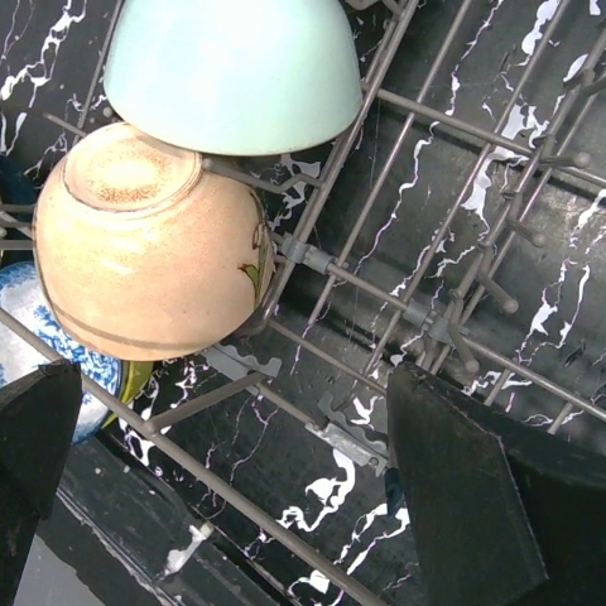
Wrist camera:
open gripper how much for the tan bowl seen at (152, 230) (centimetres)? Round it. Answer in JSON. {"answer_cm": 10}
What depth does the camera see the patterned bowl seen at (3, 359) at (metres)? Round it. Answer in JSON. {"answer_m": 0.37}
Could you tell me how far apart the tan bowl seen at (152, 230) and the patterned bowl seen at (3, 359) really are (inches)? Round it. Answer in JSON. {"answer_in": 9}
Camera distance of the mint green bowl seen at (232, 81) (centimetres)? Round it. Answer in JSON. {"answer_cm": 21}
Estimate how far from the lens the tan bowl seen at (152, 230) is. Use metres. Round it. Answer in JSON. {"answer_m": 0.21}
